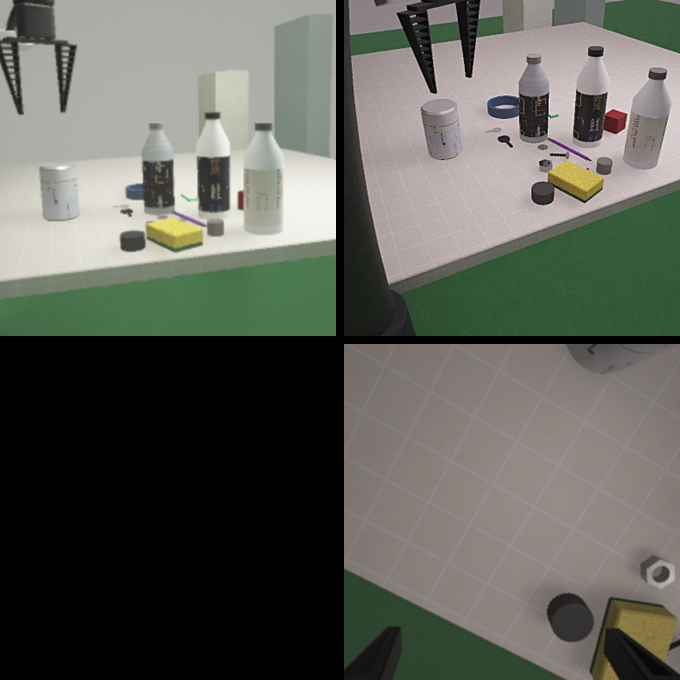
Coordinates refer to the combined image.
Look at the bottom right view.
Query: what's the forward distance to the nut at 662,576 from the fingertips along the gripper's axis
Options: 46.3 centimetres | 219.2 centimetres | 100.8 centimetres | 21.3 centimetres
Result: 21.3 centimetres
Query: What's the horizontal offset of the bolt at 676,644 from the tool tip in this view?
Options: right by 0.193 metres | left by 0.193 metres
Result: right by 0.193 metres
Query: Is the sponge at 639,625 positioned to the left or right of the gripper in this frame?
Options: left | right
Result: right
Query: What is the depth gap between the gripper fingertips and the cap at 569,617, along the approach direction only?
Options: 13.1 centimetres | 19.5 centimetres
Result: 19.5 centimetres
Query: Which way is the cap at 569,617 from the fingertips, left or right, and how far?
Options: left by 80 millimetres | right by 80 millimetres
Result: right by 80 millimetres
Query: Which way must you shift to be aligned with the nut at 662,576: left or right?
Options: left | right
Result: right
